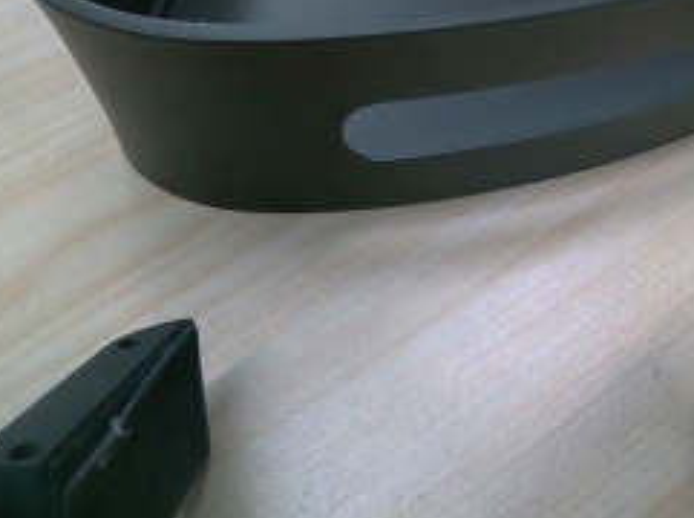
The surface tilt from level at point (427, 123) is 2 degrees.
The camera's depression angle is 59 degrees.
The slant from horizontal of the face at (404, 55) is 90 degrees.
